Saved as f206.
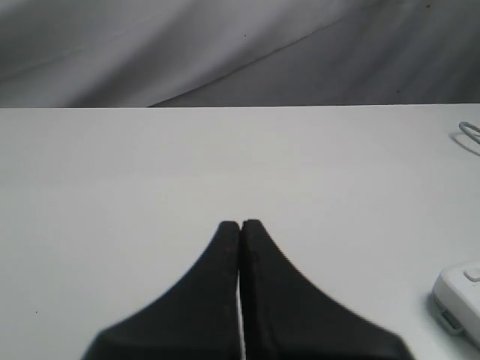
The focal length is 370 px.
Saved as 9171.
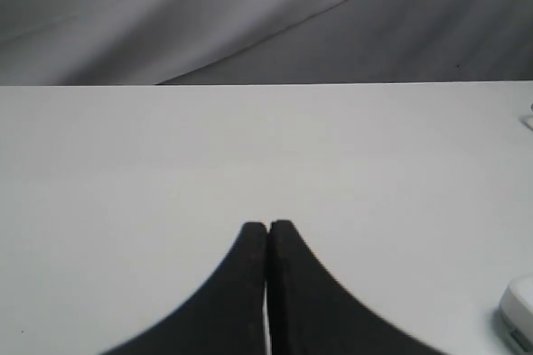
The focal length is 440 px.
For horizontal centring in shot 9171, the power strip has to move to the left.
